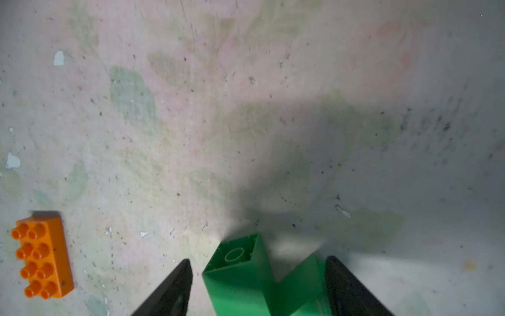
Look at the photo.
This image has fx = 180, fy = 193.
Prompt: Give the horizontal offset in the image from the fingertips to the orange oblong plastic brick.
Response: left: 6.6 inches

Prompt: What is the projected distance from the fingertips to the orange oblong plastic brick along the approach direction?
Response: 1.2 inches

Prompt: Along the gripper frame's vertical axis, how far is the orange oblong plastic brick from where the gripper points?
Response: down: 2.1 inches

